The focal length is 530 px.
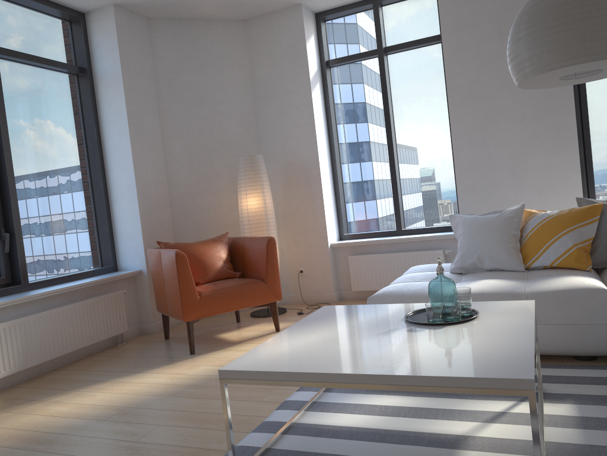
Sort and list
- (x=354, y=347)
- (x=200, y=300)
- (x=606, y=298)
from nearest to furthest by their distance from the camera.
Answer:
(x=354, y=347), (x=606, y=298), (x=200, y=300)

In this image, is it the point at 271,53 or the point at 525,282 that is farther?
the point at 271,53

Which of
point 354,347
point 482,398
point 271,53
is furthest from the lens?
point 271,53

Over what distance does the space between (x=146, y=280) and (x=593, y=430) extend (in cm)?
379

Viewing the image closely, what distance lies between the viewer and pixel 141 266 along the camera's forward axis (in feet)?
15.8

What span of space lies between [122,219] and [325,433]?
326 cm

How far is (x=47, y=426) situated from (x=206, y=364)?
1.09 meters

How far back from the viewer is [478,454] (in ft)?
6.52

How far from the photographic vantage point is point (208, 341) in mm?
4302

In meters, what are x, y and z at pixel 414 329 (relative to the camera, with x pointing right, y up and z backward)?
(0.47, -0.43, -2.23)

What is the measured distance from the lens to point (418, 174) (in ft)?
17.5

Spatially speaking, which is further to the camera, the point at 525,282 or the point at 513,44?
the point at 525,282

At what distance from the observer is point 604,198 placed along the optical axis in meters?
4.70

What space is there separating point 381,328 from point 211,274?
7.43 feet

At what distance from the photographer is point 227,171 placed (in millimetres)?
5402

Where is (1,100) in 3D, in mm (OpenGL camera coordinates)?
(-2301, 969, -4005)

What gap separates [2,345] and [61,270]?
1.08 metres

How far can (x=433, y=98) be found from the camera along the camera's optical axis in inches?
206

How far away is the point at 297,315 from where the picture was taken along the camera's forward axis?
4.93 meters

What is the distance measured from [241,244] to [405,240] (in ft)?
5.19

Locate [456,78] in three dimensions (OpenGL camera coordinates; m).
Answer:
(1.36, 1.33, -4.68)

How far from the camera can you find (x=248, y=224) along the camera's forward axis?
16.4ft

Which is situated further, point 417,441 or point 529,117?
point 529,117
